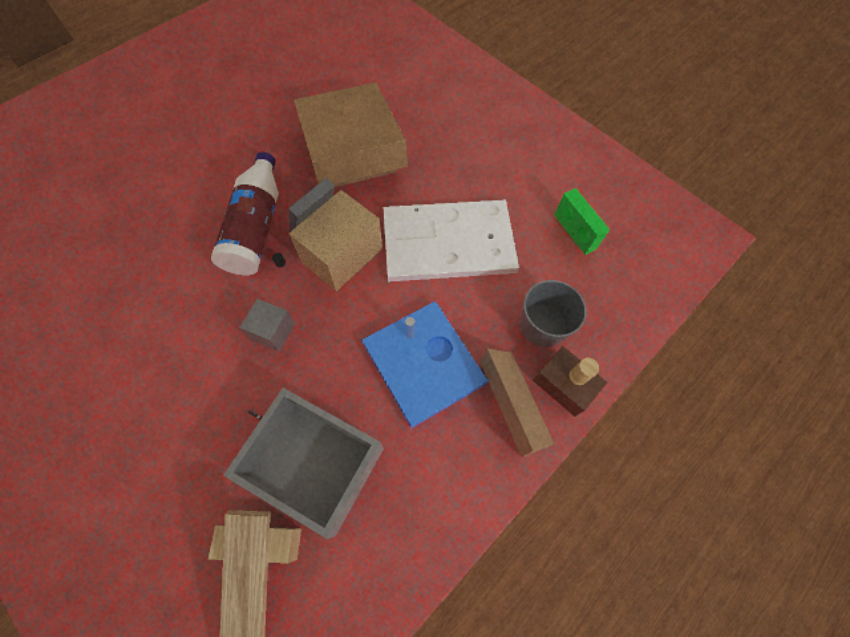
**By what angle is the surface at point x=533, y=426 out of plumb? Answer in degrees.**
38

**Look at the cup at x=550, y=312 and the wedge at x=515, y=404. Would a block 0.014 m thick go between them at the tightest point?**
yes

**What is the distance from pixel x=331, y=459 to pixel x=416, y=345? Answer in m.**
0.183

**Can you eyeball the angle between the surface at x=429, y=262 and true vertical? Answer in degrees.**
90

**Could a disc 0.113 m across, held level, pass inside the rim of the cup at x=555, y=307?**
no

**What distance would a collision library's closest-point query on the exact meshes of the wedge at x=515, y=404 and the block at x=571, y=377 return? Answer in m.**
0.010

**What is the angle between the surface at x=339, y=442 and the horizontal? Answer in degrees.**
1

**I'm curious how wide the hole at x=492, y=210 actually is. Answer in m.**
0.022

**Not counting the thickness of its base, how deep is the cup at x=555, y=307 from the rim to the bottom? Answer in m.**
0.057

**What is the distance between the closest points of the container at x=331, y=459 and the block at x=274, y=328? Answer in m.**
0.072

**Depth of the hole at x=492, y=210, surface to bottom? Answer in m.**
0.006

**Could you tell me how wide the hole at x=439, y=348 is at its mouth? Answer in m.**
0.037

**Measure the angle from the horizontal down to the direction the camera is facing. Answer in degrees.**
66

